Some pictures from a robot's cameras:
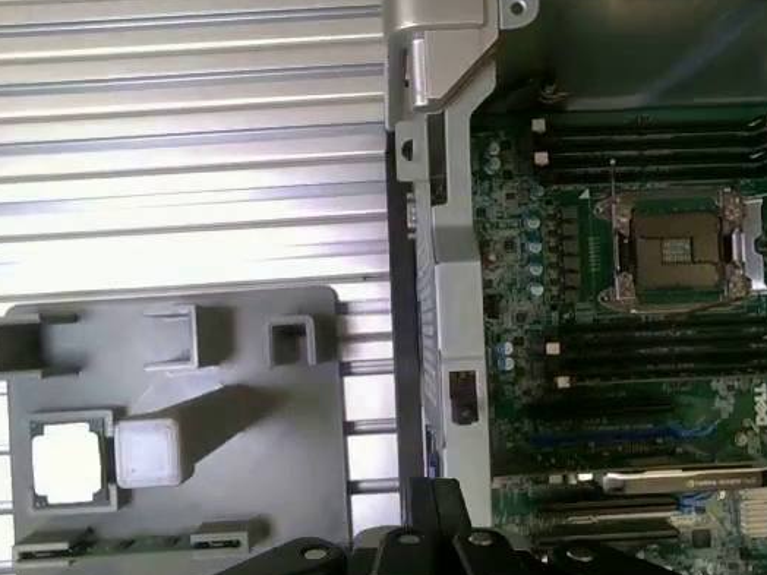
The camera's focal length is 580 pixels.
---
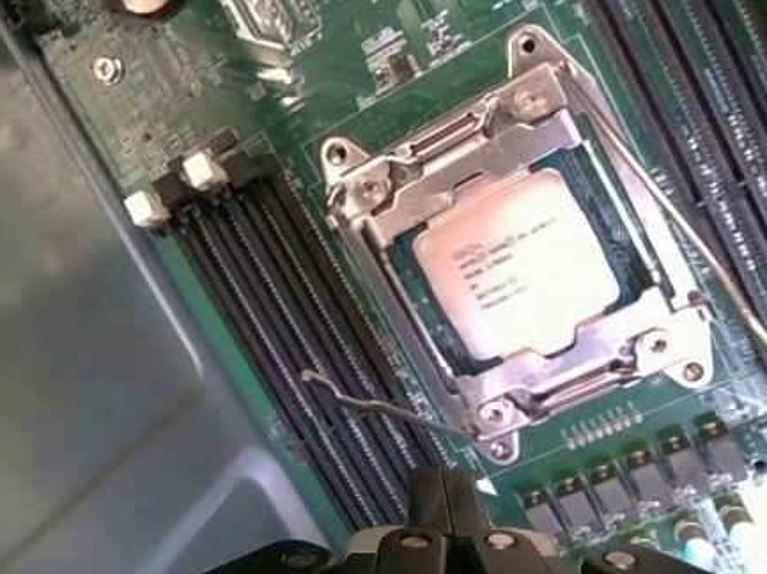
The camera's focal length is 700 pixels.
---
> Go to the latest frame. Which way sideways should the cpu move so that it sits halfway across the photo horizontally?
left
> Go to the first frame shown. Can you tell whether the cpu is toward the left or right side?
left
